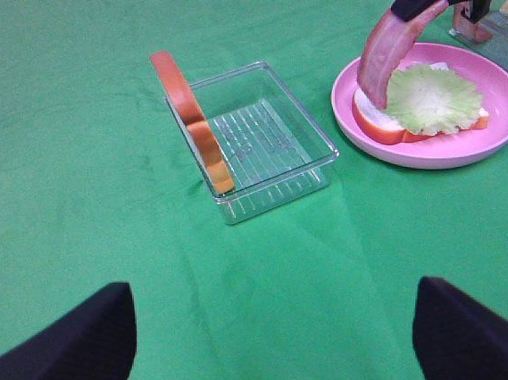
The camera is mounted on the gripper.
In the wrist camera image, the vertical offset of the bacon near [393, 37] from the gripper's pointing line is 62 mm up.
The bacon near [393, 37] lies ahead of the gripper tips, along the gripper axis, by 338 mm.
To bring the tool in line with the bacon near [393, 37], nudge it right.
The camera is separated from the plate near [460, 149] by 484 mm.
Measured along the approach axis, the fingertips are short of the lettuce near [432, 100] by 407 mm.
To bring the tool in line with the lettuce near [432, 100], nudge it right.
